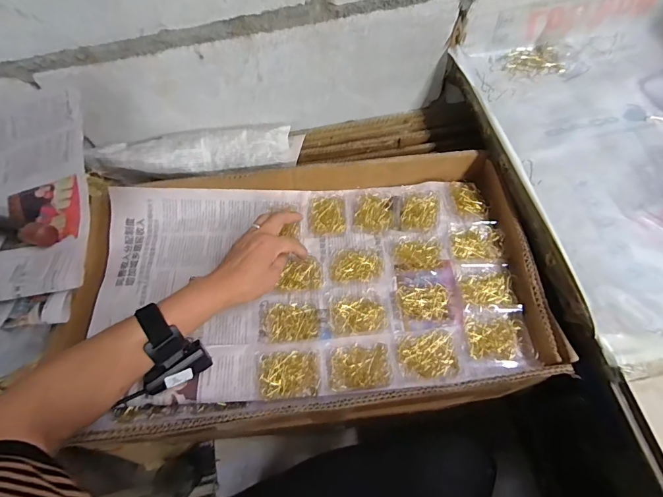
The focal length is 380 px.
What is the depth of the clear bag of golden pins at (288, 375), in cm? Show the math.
Edge pixels: (258, 376), (319, 376)
Actual span: about 7.1 cm
Span in pixels = 319 - 258 = 61 px
Distance = focal length * actual span / span in pixels = 380 * 7.1 / 61 = 44.2 cm
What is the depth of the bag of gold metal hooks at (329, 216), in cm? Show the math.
Edge pixels: (327, 196), (327, 235)
Actual span: about 5.8 cm
Span in pixels = 235 - 196 = 39 px
Distance = focal length * actual span / span in pixels = 380 * 5.8 / 39 = 56.5 cm
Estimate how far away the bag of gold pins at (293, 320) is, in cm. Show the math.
Edge pixels: (260, 322), (326, 322)
Actual span: about 8.2 cm
Span in pixels = 326 - 260 = 66 px
Distance = focal length * actual span / span in pixels = 380 * 8.2 / 66 = 47.2 cm
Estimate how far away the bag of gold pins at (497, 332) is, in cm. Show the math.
Edge pixels: (463, 332), (523, 332)
Actual span: about 7.1 cm
Span in pixels = 523 - 463 = 60 px
Distance = focal length * actual span / span in pixels = 380 * 7.1 / 60 = 45.0 cm
